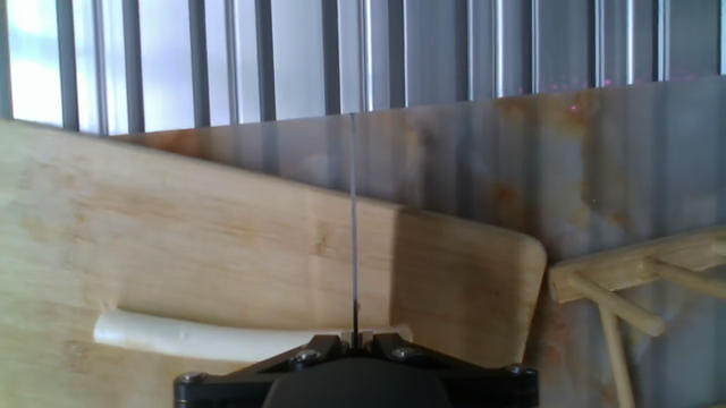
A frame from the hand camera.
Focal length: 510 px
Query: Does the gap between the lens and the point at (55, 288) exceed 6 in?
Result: yes
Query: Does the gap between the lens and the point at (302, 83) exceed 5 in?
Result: yes
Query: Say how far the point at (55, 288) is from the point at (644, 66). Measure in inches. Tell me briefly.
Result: approx 14.8 in
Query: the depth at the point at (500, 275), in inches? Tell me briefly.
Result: It's 11.8 in away.
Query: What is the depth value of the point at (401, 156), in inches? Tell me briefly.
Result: That's 12.3 in.
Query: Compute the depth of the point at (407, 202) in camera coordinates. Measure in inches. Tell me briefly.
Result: It's 12.4 in away.
